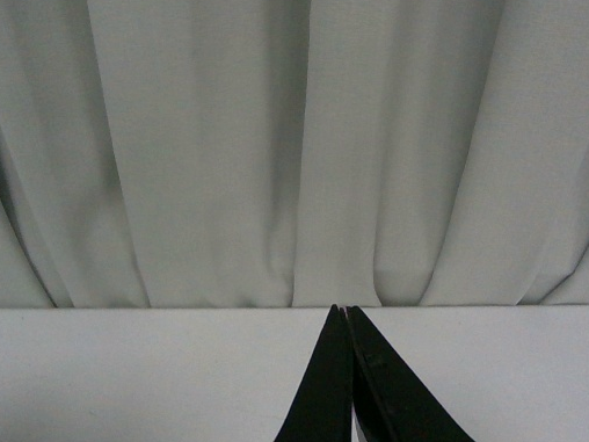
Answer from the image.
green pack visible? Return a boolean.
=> false
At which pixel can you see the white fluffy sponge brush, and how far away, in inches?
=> not visible
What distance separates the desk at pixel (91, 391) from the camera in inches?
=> 15.4 in
